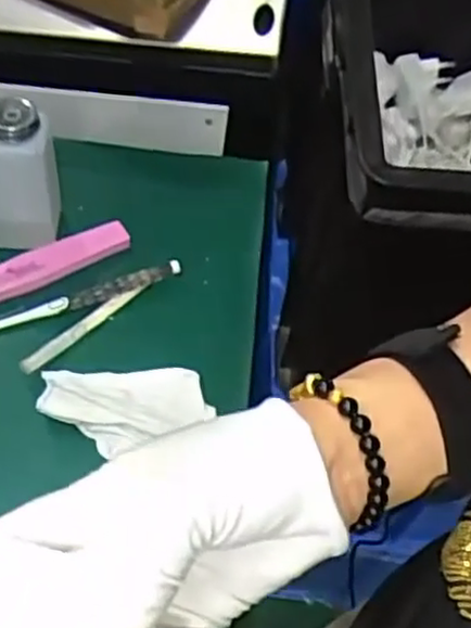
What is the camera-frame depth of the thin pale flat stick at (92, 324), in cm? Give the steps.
Opposite edges: (22, 371), (144, 285)
Actual size across the view ≈ 11.8 cm
Size in pixels = √((144 − 22)² + (371 − 285)²) = 149 px
Focal length ≈ 770 px
Depth = focal length × actual size ÷ size in pixels = 770 × 11.8 ÷ 149 = 61.0 cm
